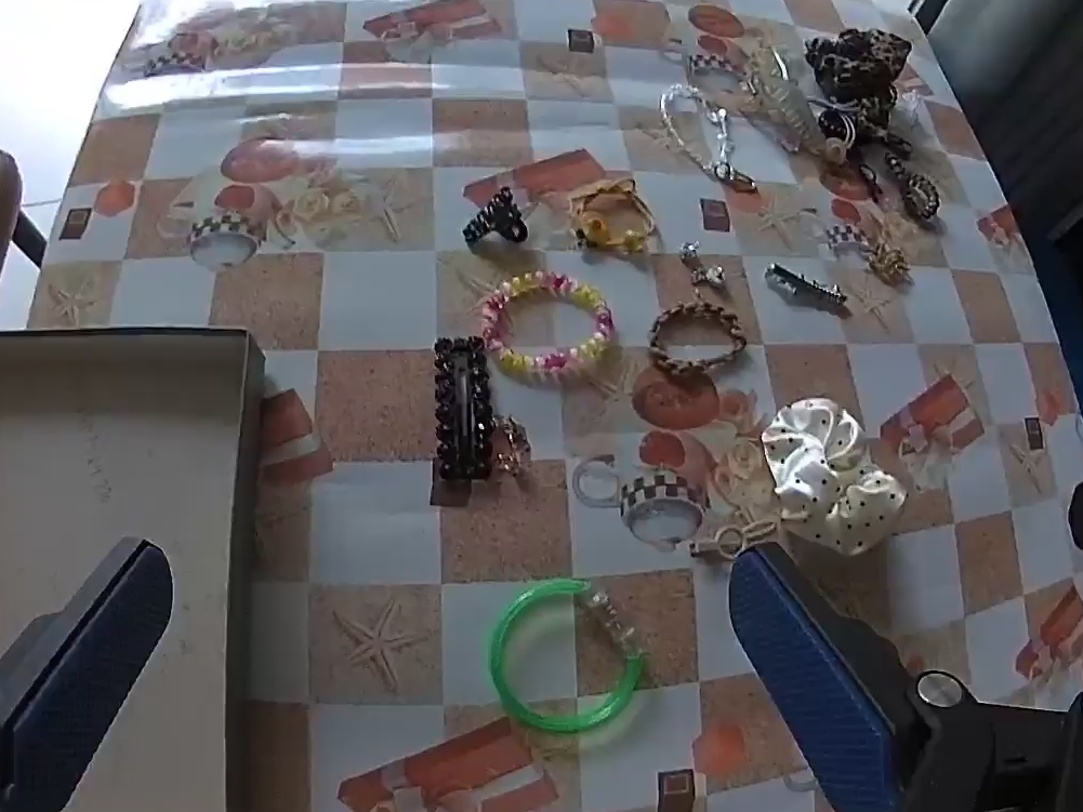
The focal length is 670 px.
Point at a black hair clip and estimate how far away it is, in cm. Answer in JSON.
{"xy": [460, 358], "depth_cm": 35.8}
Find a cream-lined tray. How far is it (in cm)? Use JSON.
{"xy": [63, 446], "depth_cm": 32.6}
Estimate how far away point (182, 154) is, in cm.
41.5
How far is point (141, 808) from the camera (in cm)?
25.1
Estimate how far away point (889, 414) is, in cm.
35.3
